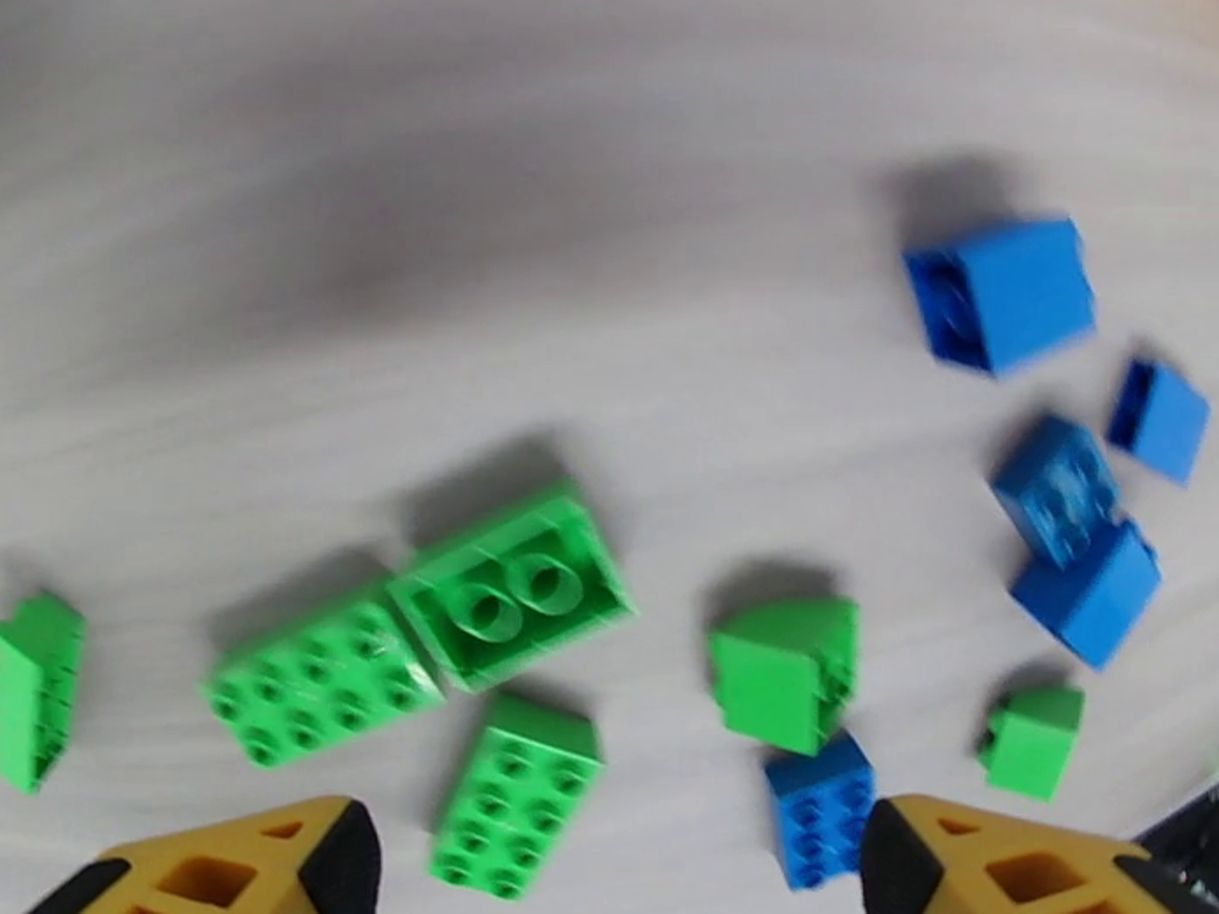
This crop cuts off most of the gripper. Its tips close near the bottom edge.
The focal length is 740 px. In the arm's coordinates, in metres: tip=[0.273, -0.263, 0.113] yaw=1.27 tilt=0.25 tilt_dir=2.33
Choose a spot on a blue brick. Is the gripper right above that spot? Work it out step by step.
Blue brick: at (1058, 490)
Spot straight below the gripper: (561, 608)
Offset right in the image ≈ 0.141 m
Offset up in the image ≈ 0.025 m
Image right, in the arm's axes = (cos(yaw), sin(yaw)) = (cos(1.27), sin(1.27)) = (0.296, 0.955)
Image up, in the arm's axes = (-sin(yaw), cos(yaw)) = (-0.955, 0.296)
Move = offset right · image right + offset up · image up = 0.141 · (0.296, 0.955) + 0.025 · (-0.955, 0.296) = (0.018, 0.142) m
New position = tip + move = (0.273, -0.263) + (0.018, 0.142) = (0.291, -0.121) m
Length of the move = √(0.018² + 0.142²) = 0.143 m
Lined up (within 0.02 m)? 0.143 ≥ 0.02, so no
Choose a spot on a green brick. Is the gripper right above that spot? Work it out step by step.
Green brick: at (532, 767)
Spot straight below the gripper: (561, 608)
Offset right in the image ≈ -0.009 m
Offset up in the image ≈ -0.047 m
Image right, in the arm's axes = (cos(yaw), sin(yaw)) = (cos(1.27), sin(1.27)) = (0.296, 0.955)
Image up, in the arm's axes = (-sin(yaw), cos(yaw)) = (-0.955, 0.296)
Move = offset right · image right + offset up · image up = -0.009 · (0.296, 0.955) + (-0.047) · (-0.955, 0.296) = (0.042, -0.023) m
New position = tip + move = (0.273, -0.263) + (0.042, -0.023) = (0.315, -0.286) m
Length of the move = √(0.042² + (-0.023)²) = 0.048 m
Lined up (within 0.02 m)? 0.048 ≥ 0.02, so no
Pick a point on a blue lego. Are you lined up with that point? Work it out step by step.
Blue lego: at (1004, 293)
Spot straight below the gripper: (561, 608)
Offset right in the image ≈ 0.103 m
Offset up in the image ≈ 0.078 m
Image right, in the arm's axes = (cos(yaw), sin(yaw)) = (cos(1.27), sin(1.27)) = (0.296, 0.955)
Image up, in the arm's axes = (-sin(yaw), cos(yaw)) = (-0.955, 0.296)
Move = offset right · image right + offset up · image up = 0.103 · (0.296, 0.955) + 0.078 · (-0.955, 0.296) = (-0.044, 0.121) m
New position = tip + move = (0.273, -0.263) + (-0.044, 0.121) = (0.229, -0.142) m
Length of the move = √((-0.044)² + 0.121²) = 0.129 m
Lined up (within 0.02 m)? 0.129 ≥ 0.02, so no
